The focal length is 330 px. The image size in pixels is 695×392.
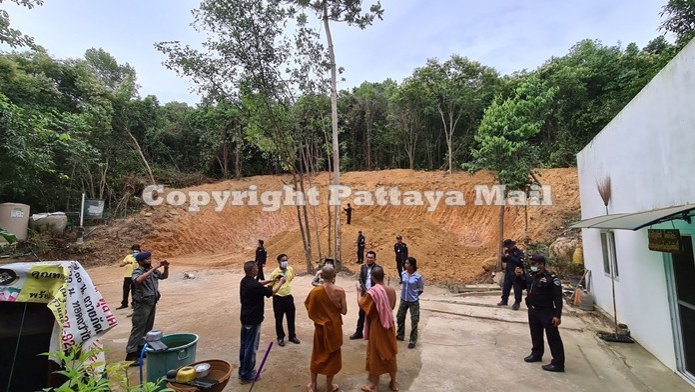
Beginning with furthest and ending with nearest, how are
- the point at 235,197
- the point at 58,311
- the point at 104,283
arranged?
the point at 235,197 > the point at 104,283 > the point at 58,311

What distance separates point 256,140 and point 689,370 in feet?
44.7

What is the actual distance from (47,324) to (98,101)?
2021 cm

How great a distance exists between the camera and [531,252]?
1050 cm

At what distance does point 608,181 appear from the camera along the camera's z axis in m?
5.93

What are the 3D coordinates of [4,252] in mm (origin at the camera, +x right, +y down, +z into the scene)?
(-12325, 2027, 11812)

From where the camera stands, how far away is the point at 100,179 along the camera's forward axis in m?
18.8

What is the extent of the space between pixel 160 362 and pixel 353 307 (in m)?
4.91

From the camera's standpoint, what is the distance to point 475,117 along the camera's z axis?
77.0 ft

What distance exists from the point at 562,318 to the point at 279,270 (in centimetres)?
567

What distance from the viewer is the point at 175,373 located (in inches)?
108

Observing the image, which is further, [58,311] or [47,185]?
[47,185]

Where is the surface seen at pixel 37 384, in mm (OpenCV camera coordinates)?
(-2529, 1535, 2682)

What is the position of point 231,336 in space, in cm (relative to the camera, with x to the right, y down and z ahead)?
(-205, 247, 578)

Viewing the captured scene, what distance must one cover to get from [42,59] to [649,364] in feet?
87.4

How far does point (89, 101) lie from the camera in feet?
61.4

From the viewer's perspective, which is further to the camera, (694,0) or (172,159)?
(172,159)

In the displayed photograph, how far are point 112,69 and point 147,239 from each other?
18.9m

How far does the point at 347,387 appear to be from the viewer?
13.0 ft

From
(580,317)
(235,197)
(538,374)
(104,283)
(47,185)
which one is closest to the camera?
(538,374)

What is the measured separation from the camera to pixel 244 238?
796 inches

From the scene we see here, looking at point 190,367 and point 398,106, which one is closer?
point 190,367

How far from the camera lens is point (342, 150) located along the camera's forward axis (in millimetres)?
27484
